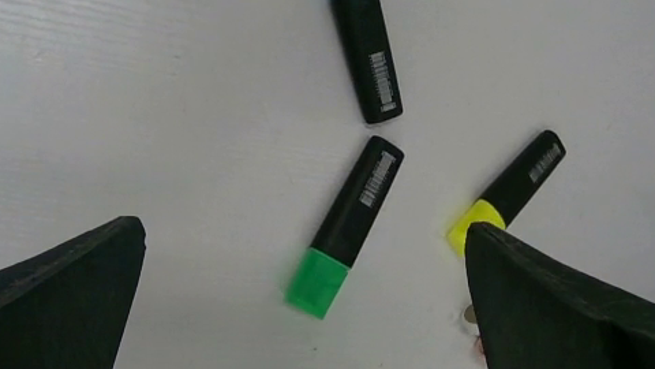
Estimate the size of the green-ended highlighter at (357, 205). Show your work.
True span ≈ 10.3 cm
Opposite edges: (302, 309), (391, 144)
Span in the image = √((391 - 302)² + (309 - 144)²) = 187 px
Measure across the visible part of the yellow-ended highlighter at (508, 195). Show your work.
True span ≈ 2.6 cm
Opposite edges: (493, 181), (522, 209)
Span in the image = √((522 - 493)² + (209 - 181)²) = 40 px
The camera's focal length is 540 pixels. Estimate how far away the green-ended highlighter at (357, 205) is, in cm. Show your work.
Depth = focal length · true span / span in the image = 540 · 10.3 / 187 = 29.7 cm
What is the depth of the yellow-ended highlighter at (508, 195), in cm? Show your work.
Depth = focal length · true span / span in the image = 540 · 2.6 / 40 = 35.1 cm
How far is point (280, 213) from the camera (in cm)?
29.1
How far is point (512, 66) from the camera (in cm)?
34.8
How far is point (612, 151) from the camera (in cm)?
39.1
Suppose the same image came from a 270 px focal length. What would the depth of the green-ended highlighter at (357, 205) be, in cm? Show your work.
Depth = focal length · true span / span in the image = 270 · 10.3 / 187 = 14.9 cm
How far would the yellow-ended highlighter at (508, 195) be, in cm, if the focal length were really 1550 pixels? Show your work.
Depth = focal length · true span / span in the image = 1550 · 2.6 / 40 = 100.8 cm
